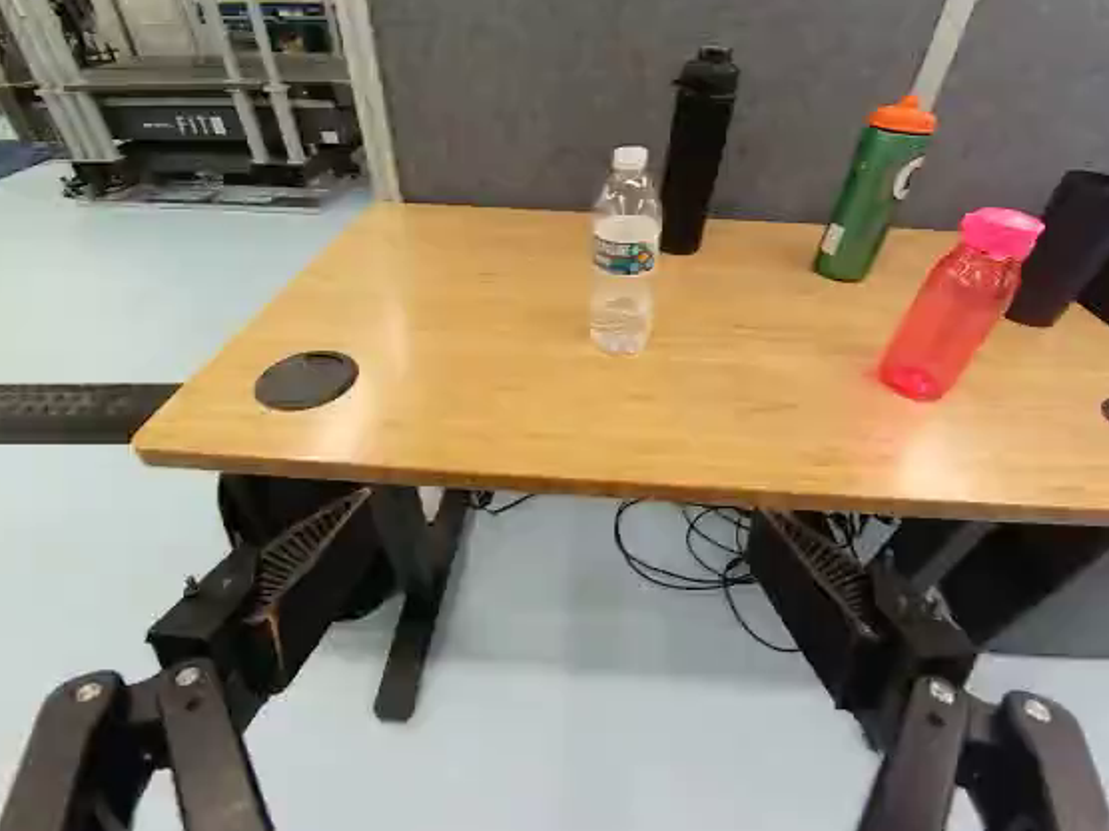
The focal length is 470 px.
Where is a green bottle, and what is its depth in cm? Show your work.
Position in the image: (886, 162)
Edge pixels: (848, 176), (898, 201)
Apparent span = sqrt((898 - 848)**2 + (201 - 176)**2) = 56 px
Actual span ~ 6.7 cm
Depth = focal length * actual span / apparent span = 470 * 6.7 / 56 = 56.2 cm
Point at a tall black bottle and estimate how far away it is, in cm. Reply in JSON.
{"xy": [709, 78], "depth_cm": 56.0}
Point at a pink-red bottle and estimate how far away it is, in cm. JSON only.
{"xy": [966, 293], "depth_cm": 39.9}
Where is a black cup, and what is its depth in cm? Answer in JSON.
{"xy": [1094, 212], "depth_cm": 48.7}
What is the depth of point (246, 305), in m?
1.836
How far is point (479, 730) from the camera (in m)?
0.822
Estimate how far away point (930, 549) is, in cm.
79.9
